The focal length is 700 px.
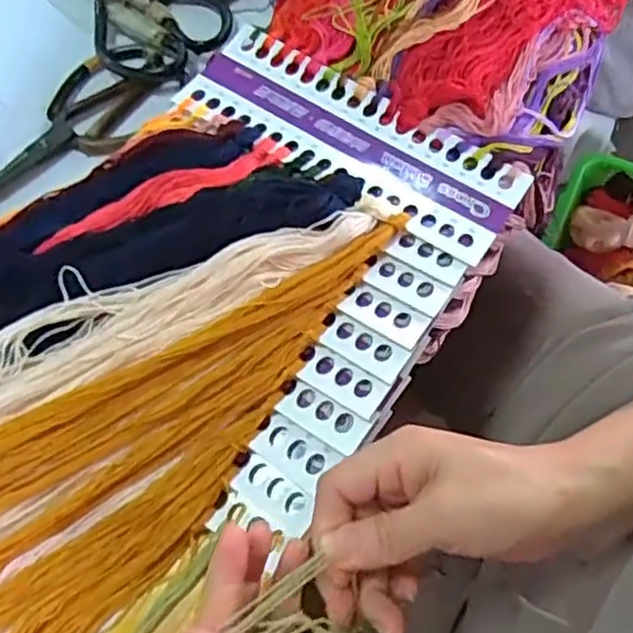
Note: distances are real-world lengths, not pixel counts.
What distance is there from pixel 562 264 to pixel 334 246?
0.906 ft

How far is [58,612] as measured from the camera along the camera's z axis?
16.04 inches

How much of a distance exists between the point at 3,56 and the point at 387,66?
0.296 m

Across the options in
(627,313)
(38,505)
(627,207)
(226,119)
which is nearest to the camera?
(38,505)

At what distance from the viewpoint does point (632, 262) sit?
90.8 centimetres

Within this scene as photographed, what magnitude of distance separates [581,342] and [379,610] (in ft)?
0.924

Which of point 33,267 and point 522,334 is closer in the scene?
point 33,267

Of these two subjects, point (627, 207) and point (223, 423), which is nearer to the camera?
point (223, 423)

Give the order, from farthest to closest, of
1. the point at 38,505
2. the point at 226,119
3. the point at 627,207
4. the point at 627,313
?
the point at 627,207 → the point at 627,313 → the point at 226,119 → the point at 38,505

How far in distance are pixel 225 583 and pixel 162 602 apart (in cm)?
9.4

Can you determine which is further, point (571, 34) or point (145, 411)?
point (571, 34)

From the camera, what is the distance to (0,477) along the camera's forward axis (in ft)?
1.324

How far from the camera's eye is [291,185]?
43.5cm

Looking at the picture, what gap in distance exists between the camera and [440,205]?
0.442 m

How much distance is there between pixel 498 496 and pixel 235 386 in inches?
6.35

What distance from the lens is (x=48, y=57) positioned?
0.564 m

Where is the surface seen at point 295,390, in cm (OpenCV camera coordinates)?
(-1.0, 4.1, 41.9)

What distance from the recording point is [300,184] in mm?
436

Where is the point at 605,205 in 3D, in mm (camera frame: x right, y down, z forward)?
(453, -174, 1049)

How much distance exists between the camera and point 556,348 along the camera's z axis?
538 millimetres

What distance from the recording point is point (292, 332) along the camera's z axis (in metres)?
0.417

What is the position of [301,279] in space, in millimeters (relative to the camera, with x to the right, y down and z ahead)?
(-7, -23, 412)
